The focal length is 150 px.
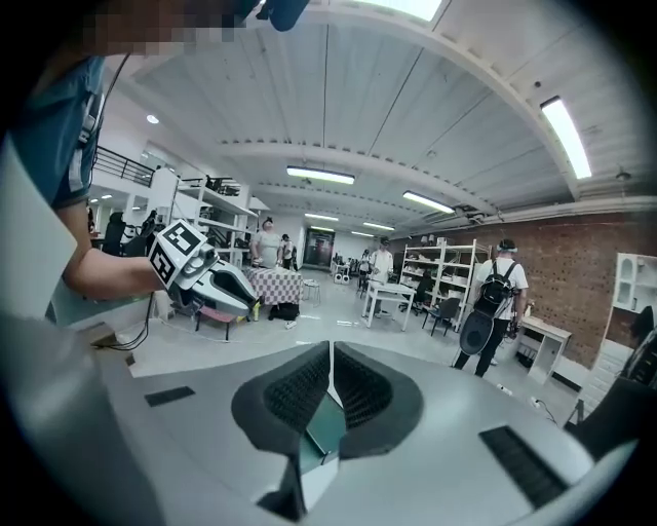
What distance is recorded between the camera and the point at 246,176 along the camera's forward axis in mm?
4123

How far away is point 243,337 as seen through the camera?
2.186m

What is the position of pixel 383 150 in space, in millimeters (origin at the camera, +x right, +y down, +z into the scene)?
(1012, -2157, 2458)

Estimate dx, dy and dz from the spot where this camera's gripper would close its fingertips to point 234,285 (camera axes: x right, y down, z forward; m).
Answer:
(-0.188, -0.011, 0.180)

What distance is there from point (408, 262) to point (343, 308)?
3912 mm

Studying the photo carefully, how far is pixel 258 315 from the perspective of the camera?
9.854 feet

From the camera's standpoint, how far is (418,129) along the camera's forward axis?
1728 mm

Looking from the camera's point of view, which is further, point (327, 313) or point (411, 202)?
point (411, 202)

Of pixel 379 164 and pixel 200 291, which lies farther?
pixel 379 164

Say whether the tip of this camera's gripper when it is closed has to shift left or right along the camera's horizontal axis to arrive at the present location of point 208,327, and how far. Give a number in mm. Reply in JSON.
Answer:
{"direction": "left", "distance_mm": 2088}

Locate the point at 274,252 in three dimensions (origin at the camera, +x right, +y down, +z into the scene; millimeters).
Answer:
(-1266, -285, 3437)

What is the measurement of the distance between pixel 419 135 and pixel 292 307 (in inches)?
156.85

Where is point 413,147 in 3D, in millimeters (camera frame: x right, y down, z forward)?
(1466, -2064, 2151)

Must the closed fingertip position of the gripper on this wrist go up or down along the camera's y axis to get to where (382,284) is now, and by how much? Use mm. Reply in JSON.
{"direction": "down", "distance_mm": 403}

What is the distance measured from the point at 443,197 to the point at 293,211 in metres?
5.439

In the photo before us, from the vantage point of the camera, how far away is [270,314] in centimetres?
303.7

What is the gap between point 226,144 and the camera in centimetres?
259.6

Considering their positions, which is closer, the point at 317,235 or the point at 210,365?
the point at 210,365

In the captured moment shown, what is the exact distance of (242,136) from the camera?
2372 mm

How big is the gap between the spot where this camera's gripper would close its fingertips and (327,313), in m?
3.859

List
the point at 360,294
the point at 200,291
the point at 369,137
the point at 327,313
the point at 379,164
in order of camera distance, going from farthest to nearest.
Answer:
the point at 360,294
the point at 327,313
the point at 379,164
the point at 369,137
the point at 200,291

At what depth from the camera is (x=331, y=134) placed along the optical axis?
226.7 cm

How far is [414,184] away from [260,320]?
176.38 inches

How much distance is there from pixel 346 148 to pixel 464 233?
456.2 centimetres

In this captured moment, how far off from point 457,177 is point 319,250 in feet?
17.218

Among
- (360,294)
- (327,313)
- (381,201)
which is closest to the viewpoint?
(327,313)

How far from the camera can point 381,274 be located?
11.732ft
